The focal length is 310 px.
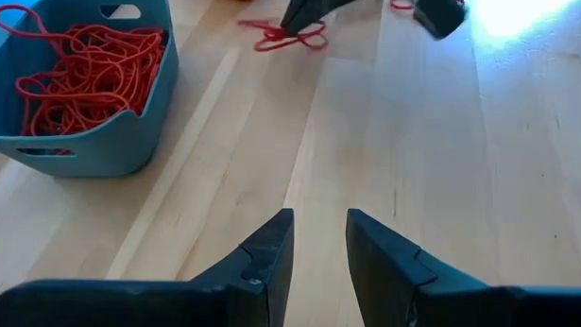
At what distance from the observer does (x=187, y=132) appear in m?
0.245

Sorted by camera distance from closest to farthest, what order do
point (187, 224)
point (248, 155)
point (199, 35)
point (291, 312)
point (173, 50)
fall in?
point (291, 312) < point (187, 224) < point (248, 155) < point (173, 50) < point (199, 35)

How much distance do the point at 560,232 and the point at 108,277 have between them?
0.288 meters

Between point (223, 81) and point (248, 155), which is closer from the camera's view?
point (248, 155)

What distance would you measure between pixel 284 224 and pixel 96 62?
0.745ft

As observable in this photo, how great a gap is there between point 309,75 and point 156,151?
147mm

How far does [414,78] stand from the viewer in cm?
27.5

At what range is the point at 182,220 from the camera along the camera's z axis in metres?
0.204

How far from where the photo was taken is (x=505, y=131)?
241mm

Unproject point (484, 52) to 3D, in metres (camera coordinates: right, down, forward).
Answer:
(0.187, -0.108, 0.294)

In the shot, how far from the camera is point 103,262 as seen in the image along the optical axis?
189 millimetres

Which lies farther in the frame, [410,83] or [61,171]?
[410,83]

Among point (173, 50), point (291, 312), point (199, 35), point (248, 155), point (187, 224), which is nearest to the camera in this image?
point (291, 312)

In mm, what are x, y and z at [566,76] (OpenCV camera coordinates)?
(251, -80, 275)

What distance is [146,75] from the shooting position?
0.767 feet

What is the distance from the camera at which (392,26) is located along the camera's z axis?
318mm

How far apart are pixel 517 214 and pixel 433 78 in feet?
0.441

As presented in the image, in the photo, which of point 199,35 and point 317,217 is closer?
point 317,217

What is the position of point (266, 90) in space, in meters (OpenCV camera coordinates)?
(-0.021, -0.064, 0.270)

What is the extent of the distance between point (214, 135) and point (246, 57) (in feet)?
0.318

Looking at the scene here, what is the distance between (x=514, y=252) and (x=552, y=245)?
2.6 centimetres

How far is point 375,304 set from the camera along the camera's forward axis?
0.076m

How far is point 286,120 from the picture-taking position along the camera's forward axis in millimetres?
251
